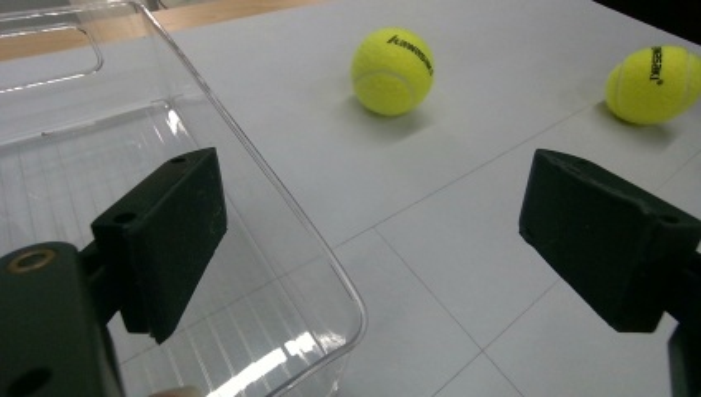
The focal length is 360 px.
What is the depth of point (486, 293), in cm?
20.2
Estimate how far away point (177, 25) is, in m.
0.410
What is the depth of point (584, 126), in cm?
32.4
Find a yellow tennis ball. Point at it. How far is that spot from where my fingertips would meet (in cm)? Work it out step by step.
Where the fingertips would meet: at (366, 183), depth ≈ 10.8 cm
Yellow tennis ball: at (392, 60), depth ≈ 25.6 cm
Forward = object depth - fingertip depth = 25.6 - 10.8 = 14.8 cm
Right of the fingertips ≈ 2.5 cm
Down from the fingertips ≈ -9.4 cm
Total distance = sqrt(forward^2 + right^2 + down^2) = sqrt(14.8^2 + 2.5^2 + (-9.4)^2) = 17.7 cm
